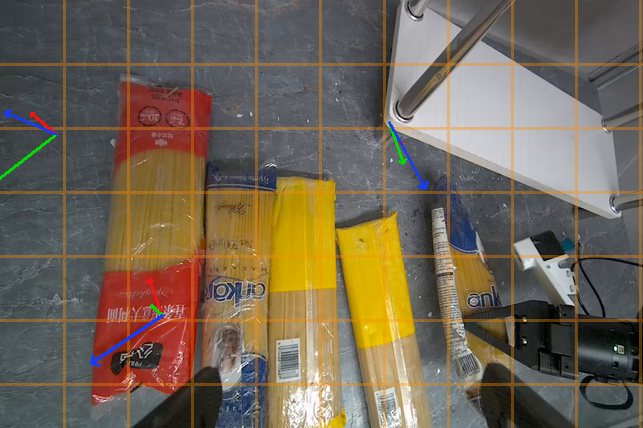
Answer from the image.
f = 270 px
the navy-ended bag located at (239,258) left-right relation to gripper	Left
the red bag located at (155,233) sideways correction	Left: 7.2 inches
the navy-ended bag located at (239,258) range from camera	10.9 inches
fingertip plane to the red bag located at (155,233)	6.5 inches
